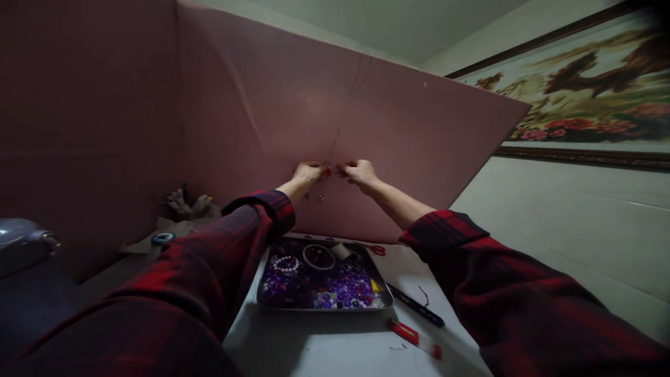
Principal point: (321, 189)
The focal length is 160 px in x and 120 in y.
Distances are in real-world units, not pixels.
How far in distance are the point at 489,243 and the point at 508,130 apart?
46.8 cm

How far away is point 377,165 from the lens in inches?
16.69

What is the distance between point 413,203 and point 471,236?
8.3 cm

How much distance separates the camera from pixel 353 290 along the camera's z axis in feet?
1.142

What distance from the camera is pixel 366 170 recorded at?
0.329 m

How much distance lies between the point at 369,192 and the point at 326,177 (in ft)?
0.512

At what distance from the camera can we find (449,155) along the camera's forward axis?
430mm

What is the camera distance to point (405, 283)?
412 mm

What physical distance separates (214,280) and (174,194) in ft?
1.292

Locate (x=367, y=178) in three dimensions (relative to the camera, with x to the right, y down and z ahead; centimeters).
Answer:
(8.9, -2.8, 31.5)

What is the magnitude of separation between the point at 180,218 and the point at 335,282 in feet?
1.458

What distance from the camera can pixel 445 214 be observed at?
222 mm

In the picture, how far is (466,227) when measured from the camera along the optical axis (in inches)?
7.96

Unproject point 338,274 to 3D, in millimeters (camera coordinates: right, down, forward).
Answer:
(40, 263, 381)

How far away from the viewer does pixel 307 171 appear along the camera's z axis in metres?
0.327

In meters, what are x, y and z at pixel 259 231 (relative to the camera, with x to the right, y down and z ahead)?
(-0.072, 0.065, 0.189)

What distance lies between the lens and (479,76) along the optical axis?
1363mm

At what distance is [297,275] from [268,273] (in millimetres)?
62
